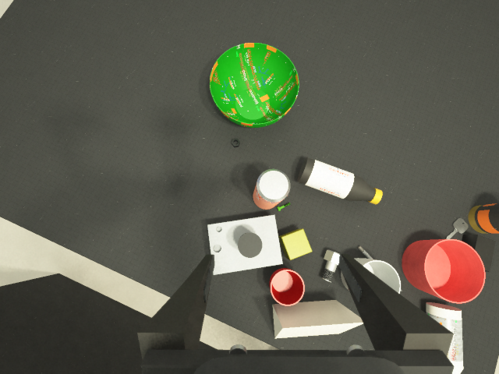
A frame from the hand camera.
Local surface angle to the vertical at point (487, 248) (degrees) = 90
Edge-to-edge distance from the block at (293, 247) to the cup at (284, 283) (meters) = 0.015
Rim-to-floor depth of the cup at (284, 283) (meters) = 0.056
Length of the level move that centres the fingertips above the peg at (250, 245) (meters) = 0.008
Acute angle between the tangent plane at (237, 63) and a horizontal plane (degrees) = 63
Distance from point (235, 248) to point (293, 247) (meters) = 0.105
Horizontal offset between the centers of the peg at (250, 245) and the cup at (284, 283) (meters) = 0.098
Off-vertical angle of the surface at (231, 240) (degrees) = 90
